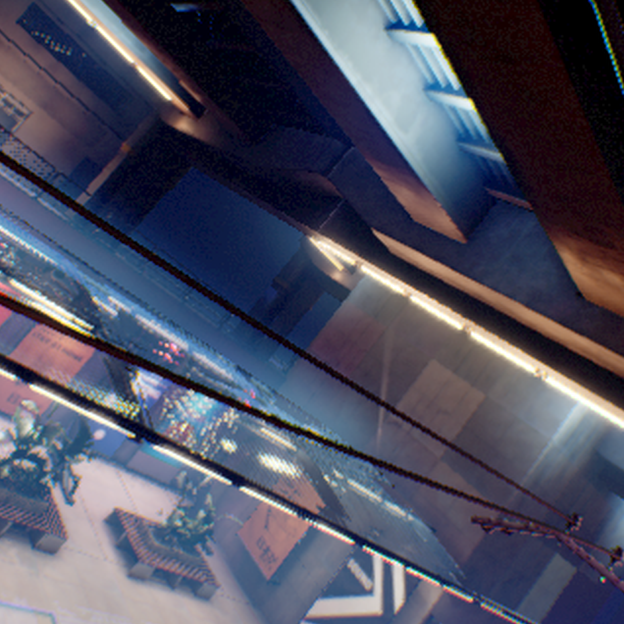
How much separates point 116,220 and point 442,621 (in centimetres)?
2323

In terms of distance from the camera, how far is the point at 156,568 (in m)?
22.9

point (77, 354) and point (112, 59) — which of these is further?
point (112, 59)

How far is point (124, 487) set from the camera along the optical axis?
87.5ft

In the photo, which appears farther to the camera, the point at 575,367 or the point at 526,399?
the point at 526,399

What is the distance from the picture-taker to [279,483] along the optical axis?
27771mm

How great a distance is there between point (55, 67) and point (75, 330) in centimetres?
4158

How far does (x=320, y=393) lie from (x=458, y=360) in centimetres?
678

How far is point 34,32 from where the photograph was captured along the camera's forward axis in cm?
3644

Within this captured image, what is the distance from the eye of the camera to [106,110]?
134 ft

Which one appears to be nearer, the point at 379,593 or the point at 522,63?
the point at 522,63

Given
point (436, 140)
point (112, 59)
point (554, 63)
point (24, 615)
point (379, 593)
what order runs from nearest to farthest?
1. point (554, 63)
2. point (436, 140)
3. point (24, 615)
4. point (379, 593)
5. point (112, 59)

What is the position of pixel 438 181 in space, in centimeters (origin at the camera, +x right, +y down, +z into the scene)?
(299, -315, 1457)

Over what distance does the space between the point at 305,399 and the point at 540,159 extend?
72.2ft

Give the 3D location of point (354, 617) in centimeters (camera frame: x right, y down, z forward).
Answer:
(144, 1032, 2335)

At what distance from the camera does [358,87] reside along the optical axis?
1215 centimetres

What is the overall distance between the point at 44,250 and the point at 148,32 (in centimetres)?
921

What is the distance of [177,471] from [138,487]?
258cm

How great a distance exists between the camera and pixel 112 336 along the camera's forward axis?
12.6m

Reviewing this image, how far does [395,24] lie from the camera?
11.9 meters

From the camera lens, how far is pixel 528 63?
757cm

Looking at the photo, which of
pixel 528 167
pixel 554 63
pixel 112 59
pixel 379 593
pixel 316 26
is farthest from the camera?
pixel 112 59

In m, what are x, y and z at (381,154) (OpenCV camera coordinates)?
(1.65, -3.81, 14.52)
